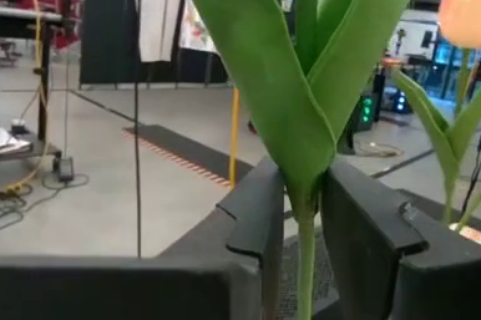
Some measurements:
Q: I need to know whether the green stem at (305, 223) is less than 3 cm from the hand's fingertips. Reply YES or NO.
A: YES.
